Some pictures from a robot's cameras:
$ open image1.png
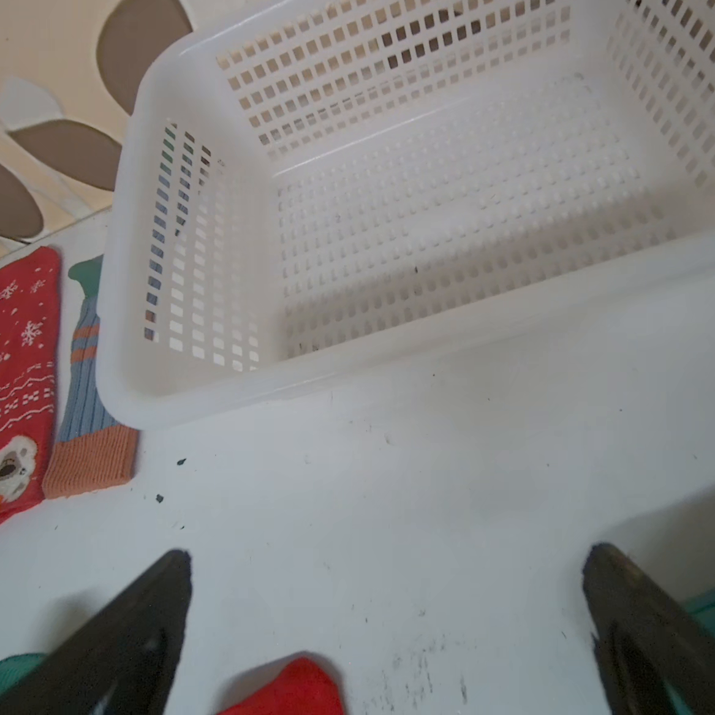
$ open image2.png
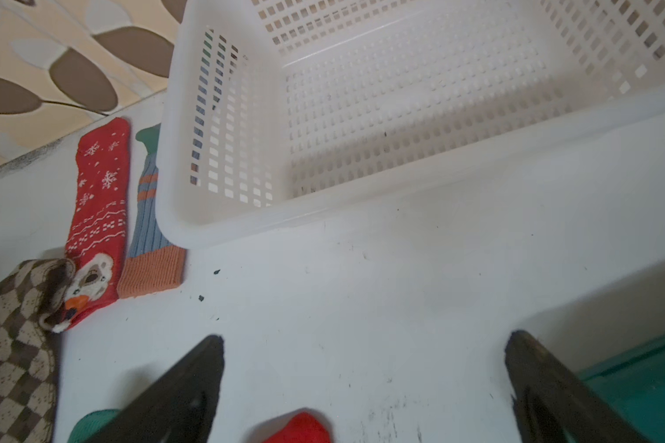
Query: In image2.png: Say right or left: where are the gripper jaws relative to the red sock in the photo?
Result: right
